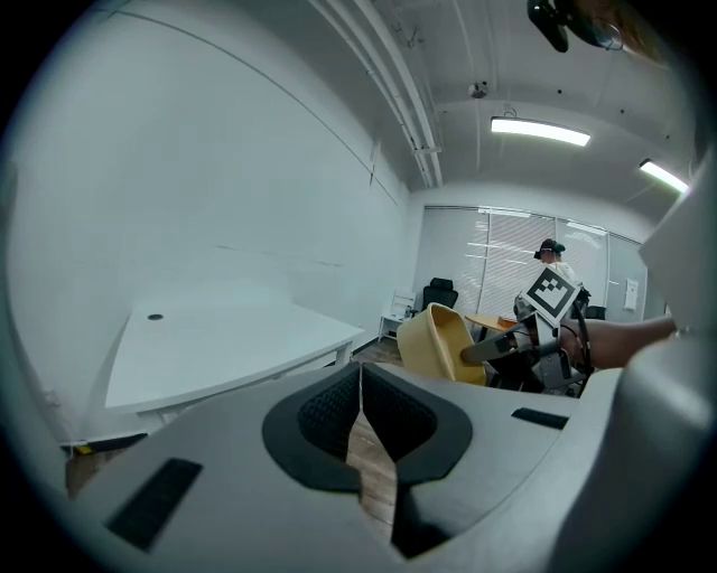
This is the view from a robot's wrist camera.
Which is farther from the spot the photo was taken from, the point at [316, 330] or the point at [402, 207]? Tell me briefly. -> Looks like the point at [402, 207].
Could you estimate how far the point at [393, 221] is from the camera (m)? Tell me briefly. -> Depth: 2.55 metres.
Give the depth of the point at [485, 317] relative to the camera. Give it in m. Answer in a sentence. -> The depth is 2.05 metres.
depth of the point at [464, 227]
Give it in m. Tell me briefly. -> Maybe 2.63 metres.
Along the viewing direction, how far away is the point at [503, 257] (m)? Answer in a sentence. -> I'd say 2.32 metres.
